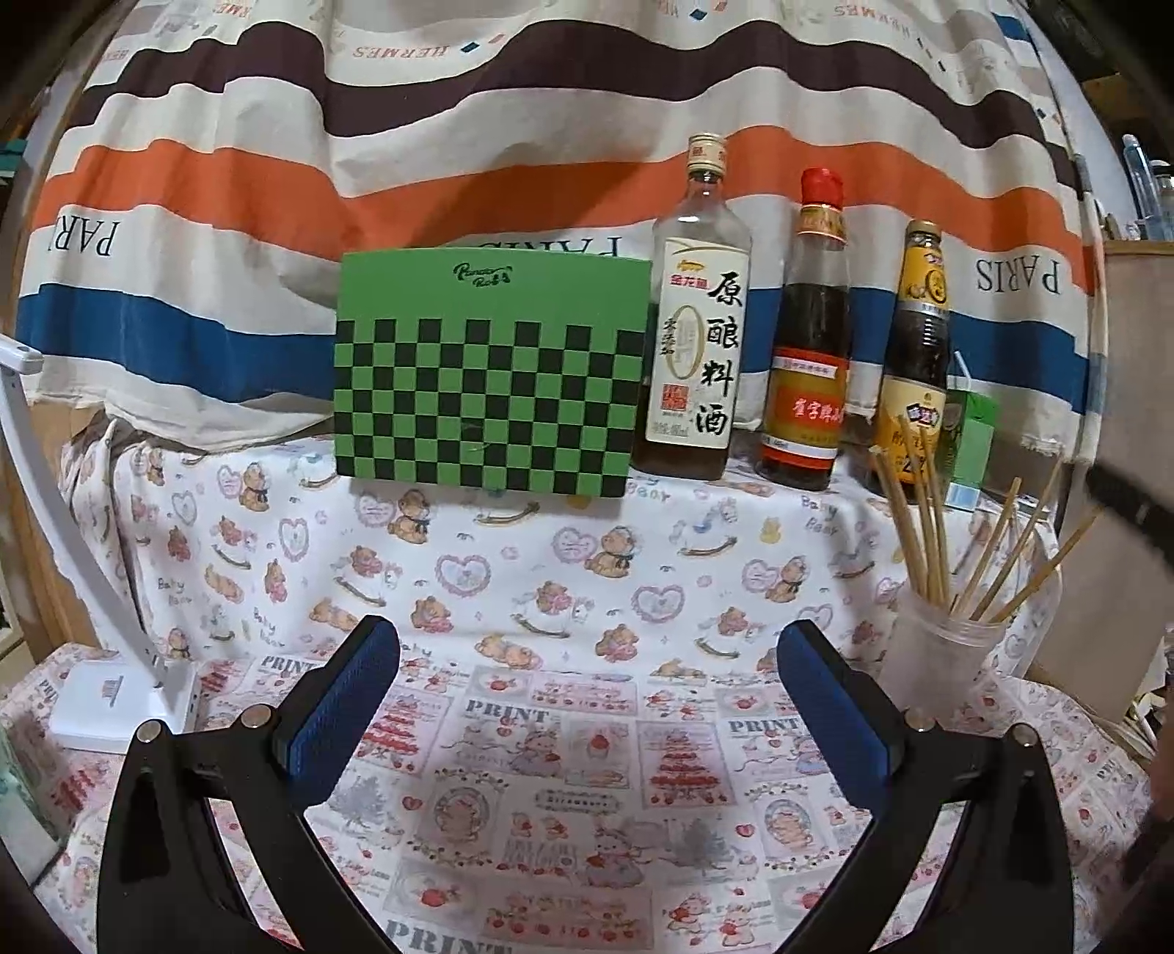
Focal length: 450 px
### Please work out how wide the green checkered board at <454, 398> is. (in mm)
92 millimetres

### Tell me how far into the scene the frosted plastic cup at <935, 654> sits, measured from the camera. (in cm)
21.8 centimetres

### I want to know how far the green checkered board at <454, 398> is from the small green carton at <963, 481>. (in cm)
42.0 centimetres

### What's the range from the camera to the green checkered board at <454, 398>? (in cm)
23.2 centimetres

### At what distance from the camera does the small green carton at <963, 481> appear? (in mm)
301 millimetres

